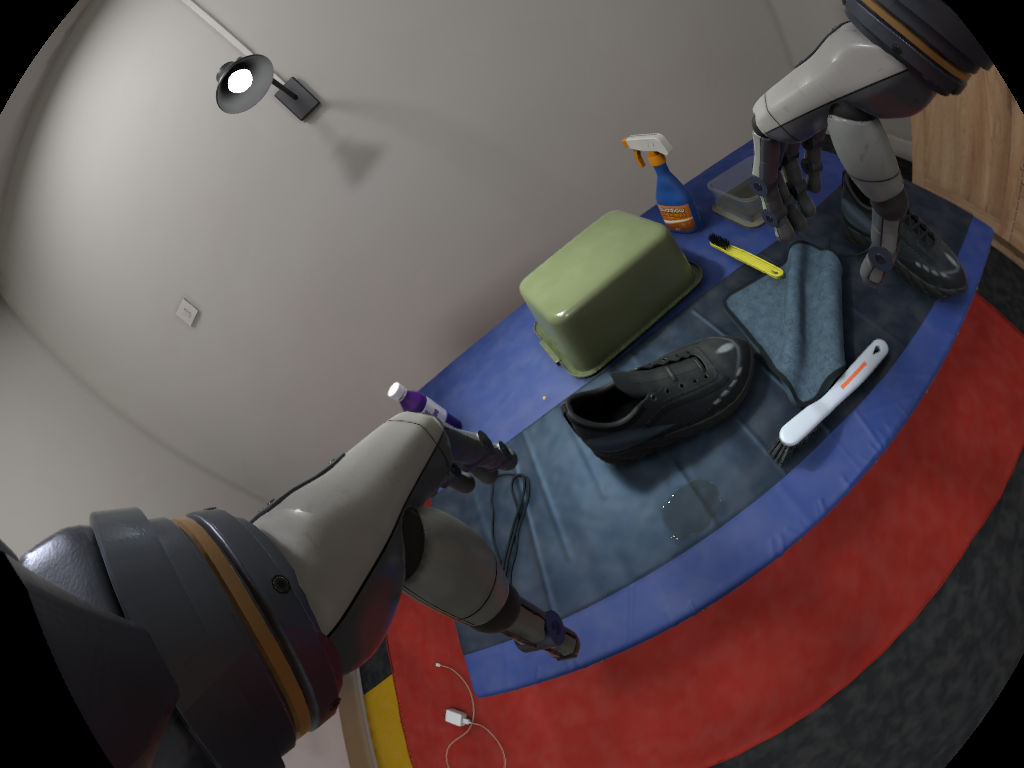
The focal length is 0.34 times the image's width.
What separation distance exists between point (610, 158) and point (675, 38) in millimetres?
629

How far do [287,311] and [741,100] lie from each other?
206.1 centimetres

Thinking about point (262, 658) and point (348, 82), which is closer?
point (262, 658)

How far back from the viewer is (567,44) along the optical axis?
736mm

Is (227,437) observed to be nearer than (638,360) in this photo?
No

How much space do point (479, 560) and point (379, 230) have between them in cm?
113.5

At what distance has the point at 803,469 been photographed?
0.974 ft

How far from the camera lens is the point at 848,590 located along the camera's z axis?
0.368 metres

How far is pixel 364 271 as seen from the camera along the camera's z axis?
1063 millimetres

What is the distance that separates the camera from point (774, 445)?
320mm

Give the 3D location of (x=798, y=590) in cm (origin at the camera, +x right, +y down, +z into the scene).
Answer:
(57.7, 41.6, 44.4)

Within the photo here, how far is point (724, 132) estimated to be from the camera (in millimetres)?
1022

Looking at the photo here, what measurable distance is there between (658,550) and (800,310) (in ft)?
1.253

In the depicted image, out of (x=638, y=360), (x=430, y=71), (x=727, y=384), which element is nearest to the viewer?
(x=727, y=384)

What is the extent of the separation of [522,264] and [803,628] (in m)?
1.346

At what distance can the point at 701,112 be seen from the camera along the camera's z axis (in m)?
0.955

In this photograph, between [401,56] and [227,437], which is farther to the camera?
[227,437]

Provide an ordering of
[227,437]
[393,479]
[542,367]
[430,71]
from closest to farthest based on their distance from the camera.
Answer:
[393,479] < [542,367] < [430,71] < [227,437]

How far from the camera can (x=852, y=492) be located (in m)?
0.464

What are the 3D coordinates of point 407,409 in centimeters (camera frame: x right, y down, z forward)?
(-19.0, 4.6, 61.3)

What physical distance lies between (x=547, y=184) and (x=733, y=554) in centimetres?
115.5

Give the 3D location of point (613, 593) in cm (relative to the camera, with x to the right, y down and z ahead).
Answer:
(12.3, 25.4, 35.9)

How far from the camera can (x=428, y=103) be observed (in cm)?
78.6
